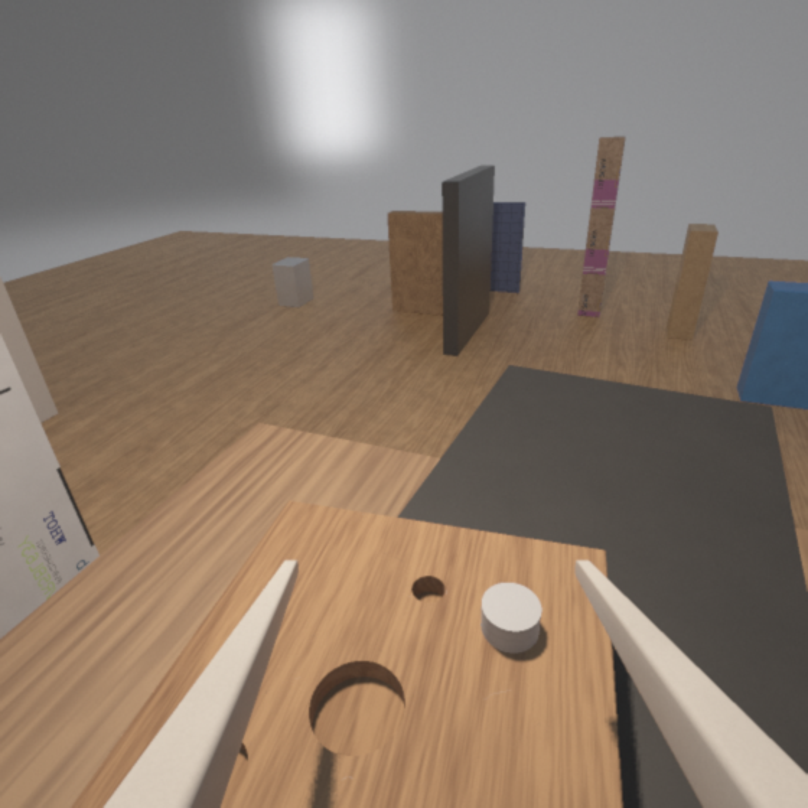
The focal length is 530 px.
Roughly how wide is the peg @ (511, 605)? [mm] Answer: 21
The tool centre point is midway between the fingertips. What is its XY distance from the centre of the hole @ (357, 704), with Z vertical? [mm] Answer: 28
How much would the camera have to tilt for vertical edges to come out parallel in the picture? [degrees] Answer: 29
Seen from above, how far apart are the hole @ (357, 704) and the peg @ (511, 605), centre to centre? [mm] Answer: 60
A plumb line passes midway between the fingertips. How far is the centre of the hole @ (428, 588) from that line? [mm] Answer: 36
